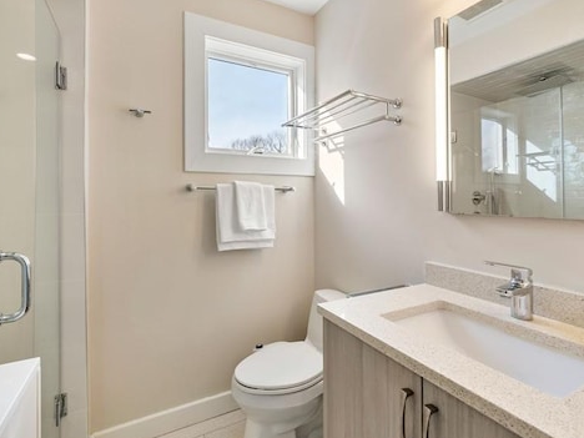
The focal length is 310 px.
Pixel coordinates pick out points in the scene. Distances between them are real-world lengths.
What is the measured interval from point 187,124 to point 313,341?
135 cm

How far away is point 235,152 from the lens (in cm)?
182

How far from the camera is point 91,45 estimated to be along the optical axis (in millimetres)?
1455

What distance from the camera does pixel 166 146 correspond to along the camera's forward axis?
5.36ft

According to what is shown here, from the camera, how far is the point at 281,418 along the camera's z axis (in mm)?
1343

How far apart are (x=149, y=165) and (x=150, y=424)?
133 cm

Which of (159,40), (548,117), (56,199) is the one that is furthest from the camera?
(159,40)

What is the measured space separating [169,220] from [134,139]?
451 millimetres

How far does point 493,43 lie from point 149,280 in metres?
1.80

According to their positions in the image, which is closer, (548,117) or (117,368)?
(548,117)

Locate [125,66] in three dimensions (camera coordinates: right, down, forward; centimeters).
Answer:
(-84, -77, 153)

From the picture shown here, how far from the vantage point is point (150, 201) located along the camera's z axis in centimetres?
161

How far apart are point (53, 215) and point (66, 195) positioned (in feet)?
0.34

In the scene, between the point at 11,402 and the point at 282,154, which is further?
the point at 282,154

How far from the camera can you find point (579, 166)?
89cm

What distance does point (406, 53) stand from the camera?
1.38m

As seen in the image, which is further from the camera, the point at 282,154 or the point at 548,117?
the point at 282,154

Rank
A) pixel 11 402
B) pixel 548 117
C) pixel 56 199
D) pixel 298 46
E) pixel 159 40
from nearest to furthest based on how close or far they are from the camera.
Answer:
1. pixel 11 402
2. pixel 548 117
3. pixel 56 199
4. pixel 159 40
5. pixel 298 46

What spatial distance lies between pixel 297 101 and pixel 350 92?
0.77 meters

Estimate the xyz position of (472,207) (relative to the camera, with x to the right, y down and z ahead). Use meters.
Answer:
(0.66, -0.05, 1.16)

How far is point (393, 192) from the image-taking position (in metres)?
1.48

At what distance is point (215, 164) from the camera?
1.75 m

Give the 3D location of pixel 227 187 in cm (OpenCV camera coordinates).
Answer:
(-36, -18, 172)
